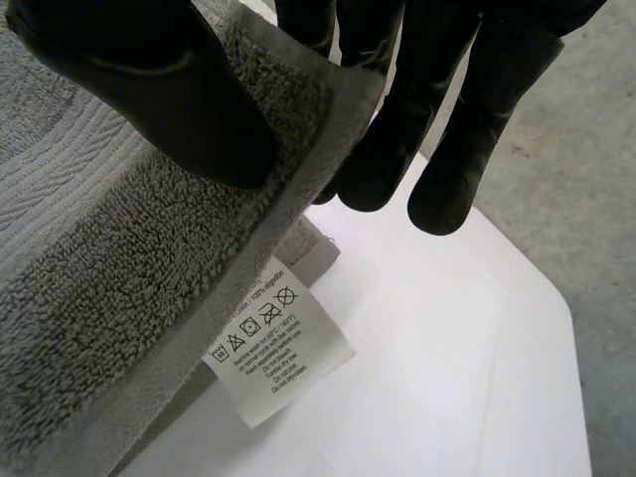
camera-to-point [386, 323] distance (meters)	0.314
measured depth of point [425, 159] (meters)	0.669
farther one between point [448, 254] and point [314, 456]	point [448, 254]
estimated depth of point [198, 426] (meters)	0.188
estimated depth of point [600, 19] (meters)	0.503
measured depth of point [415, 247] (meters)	0.428
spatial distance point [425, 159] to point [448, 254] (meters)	0.258
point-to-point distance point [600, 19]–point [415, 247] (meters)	0.399
